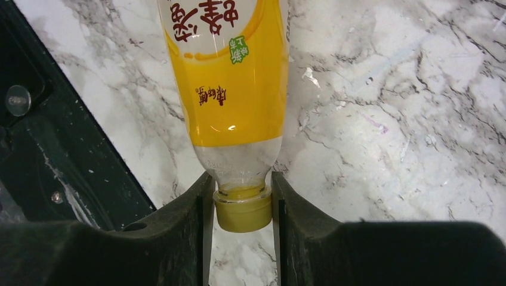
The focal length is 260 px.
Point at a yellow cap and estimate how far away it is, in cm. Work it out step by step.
Location: (244, 215)
Edge pixels: (241, 190), (246, 231)
Span in the image = sqrt((246 - 241)^2 + (231 - 190)^2) = 41 px
Actual span: about 2.1 cm
Distance = focal length * actual span / span in the image = 260 * 2.1 / 41 = 13.3 cm
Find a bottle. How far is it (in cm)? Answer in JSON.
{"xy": [227, 36], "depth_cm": 10.0}
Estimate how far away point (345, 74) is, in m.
0.194
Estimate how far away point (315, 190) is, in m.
0.203
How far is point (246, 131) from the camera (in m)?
0.111
